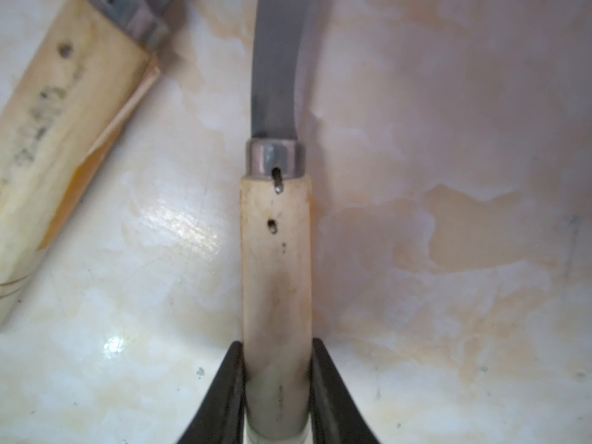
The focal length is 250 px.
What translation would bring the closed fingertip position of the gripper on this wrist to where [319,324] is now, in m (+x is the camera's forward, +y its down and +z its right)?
(0.003, -0.011, 0.015)

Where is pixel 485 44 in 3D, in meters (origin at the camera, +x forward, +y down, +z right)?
(0.076, -0.048, 0.055)

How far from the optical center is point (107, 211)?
0.270 ft

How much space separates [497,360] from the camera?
4.25 inches

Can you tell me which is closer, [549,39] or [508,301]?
[549,39]

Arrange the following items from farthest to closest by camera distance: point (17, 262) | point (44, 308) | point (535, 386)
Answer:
point (535, 386) → point (44, 308) → point (17, 262)

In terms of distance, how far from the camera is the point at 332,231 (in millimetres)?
89

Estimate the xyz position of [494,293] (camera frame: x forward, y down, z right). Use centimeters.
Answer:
(9.9, 2.5, 7.4)

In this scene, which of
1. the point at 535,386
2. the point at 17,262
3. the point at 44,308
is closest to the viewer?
the point at 17,262

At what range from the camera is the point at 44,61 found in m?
0.055

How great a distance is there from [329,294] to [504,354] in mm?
75

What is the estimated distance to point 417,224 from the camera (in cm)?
9.0

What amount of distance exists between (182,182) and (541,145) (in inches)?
4.61

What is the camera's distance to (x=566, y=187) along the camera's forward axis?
89 millimetres

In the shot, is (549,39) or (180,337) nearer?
(549,39)

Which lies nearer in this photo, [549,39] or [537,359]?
[549,39]

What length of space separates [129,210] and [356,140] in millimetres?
80

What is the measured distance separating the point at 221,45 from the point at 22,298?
0.116 metres

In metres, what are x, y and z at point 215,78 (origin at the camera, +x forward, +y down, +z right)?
(0.073, -0.041, -0.025)

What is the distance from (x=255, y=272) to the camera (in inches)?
2.92

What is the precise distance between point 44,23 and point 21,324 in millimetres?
104

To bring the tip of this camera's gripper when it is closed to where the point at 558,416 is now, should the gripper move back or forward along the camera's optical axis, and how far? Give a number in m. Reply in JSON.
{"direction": "forward", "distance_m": 0.021}

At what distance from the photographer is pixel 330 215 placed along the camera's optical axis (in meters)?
0.088

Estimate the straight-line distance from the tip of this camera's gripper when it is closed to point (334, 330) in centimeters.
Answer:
2.3

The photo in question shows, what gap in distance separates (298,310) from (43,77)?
0.288 feet

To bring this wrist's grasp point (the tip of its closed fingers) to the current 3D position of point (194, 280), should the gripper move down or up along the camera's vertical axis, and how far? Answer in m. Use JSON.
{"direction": "up", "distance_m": 0.028}

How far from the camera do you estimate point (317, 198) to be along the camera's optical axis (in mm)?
86
